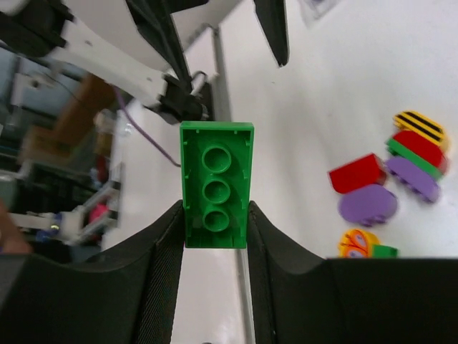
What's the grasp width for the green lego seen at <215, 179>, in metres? The width across the green lego seen at <215, 179> works out to 0.031 m.
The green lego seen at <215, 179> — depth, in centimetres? Measured from the camera, the green lego seen at <215, 179> is 12.7 cm away.
